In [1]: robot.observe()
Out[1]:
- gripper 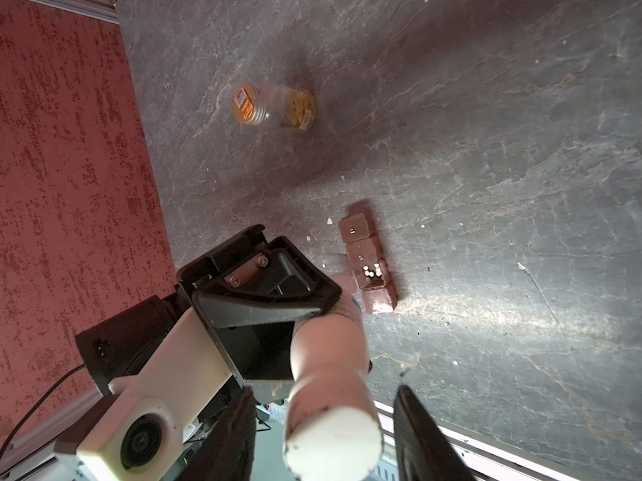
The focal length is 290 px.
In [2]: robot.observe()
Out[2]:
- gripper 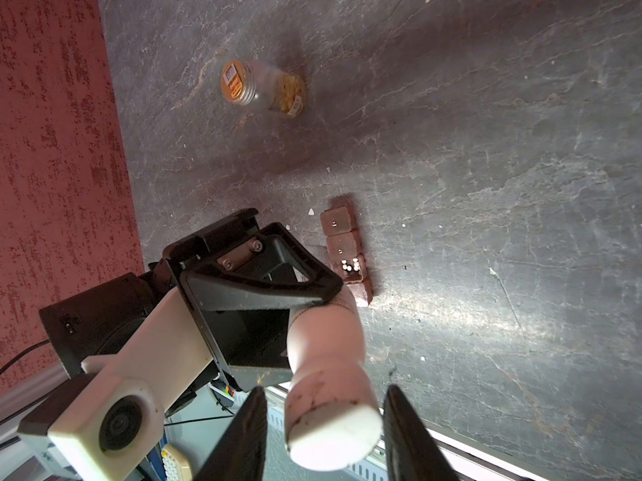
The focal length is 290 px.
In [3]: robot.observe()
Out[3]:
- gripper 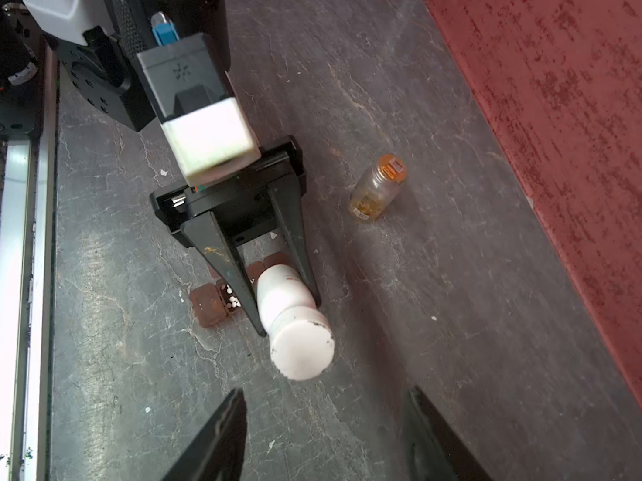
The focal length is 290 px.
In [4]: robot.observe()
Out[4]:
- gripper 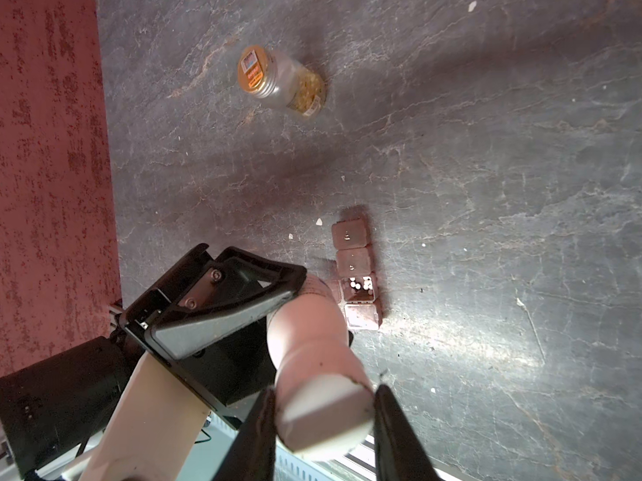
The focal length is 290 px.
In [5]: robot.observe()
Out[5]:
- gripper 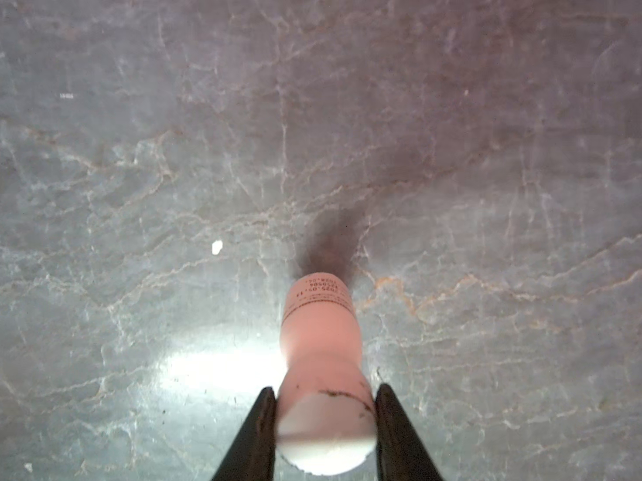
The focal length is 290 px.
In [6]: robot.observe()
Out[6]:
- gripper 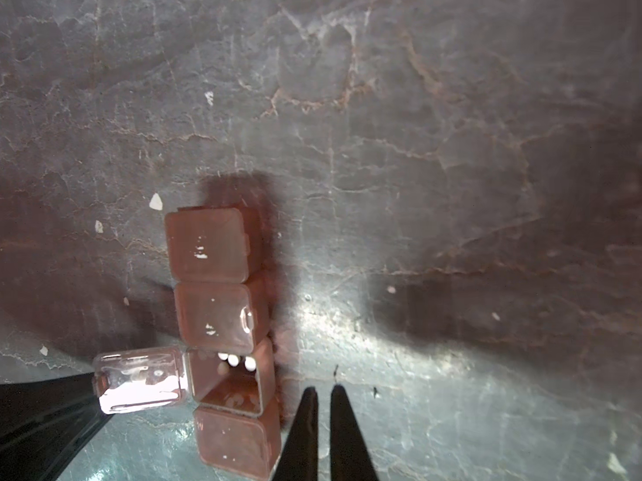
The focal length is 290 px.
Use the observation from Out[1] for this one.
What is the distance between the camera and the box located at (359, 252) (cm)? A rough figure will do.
35 centimeters, roughly.

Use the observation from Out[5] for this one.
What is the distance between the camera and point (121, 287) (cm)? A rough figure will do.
About 16 centimeters.

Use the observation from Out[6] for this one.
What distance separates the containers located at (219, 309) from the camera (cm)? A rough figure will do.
Roughly 12 centimeters.

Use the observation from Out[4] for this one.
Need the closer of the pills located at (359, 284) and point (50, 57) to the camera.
The pills located at (359, 284).

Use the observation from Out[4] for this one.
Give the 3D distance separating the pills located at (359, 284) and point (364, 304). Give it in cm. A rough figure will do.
Best guess: 2 centimeters.

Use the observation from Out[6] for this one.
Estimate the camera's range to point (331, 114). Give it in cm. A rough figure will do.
12 centimeters, roughly.

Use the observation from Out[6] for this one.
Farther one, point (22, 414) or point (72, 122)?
The farther one is point (72, 122).

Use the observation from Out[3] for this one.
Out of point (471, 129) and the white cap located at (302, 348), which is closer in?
That would be the white cap located at (302, 348).

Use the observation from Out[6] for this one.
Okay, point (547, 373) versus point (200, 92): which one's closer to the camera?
Point (547, 373) is the nearer one.

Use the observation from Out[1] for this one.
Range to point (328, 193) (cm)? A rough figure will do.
Its depth is about 39 centimeters.

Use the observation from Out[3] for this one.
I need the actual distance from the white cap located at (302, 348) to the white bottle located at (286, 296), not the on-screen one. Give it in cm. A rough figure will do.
It comes to 3 centimeters.

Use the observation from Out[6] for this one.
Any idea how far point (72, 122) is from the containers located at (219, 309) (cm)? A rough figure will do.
Estimated: 14 centimeters.

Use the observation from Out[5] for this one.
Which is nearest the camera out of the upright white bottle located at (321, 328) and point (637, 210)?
The upright white bottle located at (321, 328) is closer.

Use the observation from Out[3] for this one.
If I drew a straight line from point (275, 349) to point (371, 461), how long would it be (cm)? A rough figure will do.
roughly 27 centimeters

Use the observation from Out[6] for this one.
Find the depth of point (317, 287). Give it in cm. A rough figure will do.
Its depth is about 13 centimeters.

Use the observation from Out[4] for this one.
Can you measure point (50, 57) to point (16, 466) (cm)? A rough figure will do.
About 69 centimeters, straight-line.

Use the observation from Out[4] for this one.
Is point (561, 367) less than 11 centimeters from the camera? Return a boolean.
False

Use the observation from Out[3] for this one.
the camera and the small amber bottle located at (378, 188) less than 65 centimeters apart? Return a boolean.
True

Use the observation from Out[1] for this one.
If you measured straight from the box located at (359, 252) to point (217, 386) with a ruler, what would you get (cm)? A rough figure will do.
That's roughly 21 centimeters.

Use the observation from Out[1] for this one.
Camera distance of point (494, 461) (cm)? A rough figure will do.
Looks like 33 centimeters.

